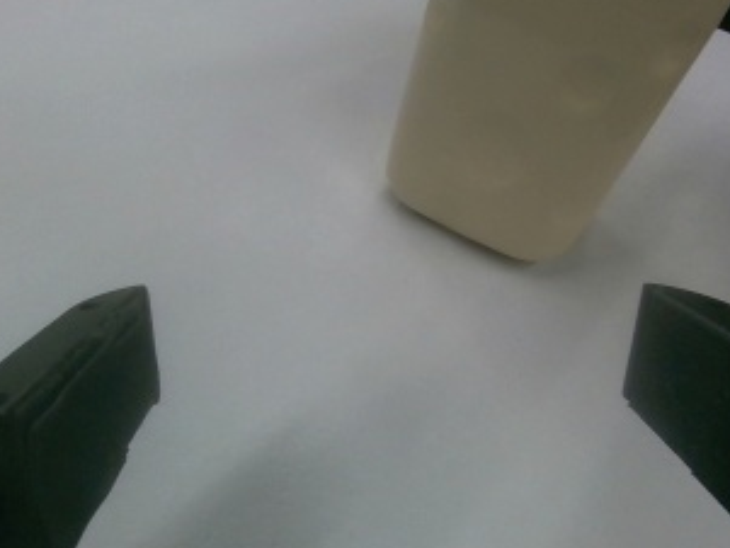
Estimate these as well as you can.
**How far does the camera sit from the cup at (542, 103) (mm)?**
165 millimeters

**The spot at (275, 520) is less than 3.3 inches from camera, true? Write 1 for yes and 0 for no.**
0

